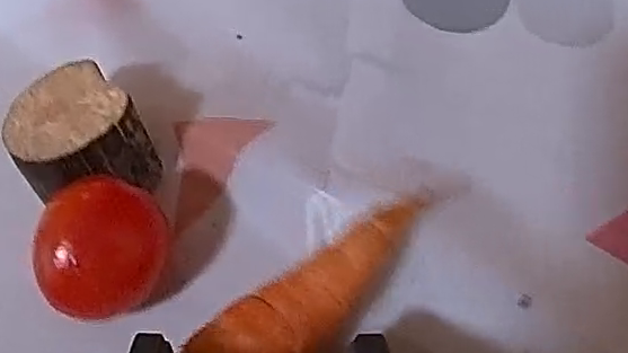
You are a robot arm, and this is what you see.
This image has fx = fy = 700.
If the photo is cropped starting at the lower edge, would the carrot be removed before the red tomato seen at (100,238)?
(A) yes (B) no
A
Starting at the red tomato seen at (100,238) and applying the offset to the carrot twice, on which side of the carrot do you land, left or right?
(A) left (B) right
B
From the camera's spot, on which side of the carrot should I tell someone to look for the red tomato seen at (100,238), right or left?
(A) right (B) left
B
